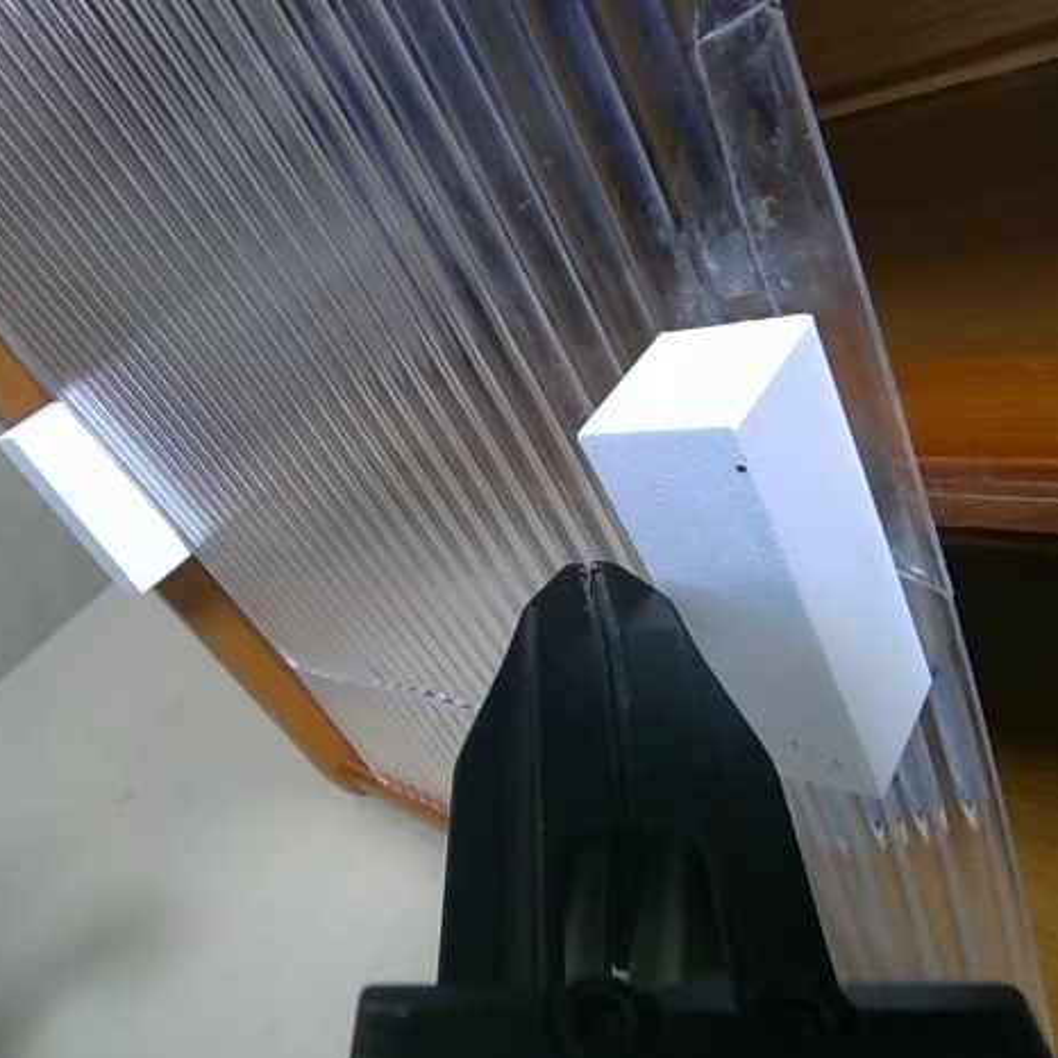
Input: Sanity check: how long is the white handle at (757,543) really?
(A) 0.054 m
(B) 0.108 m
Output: A
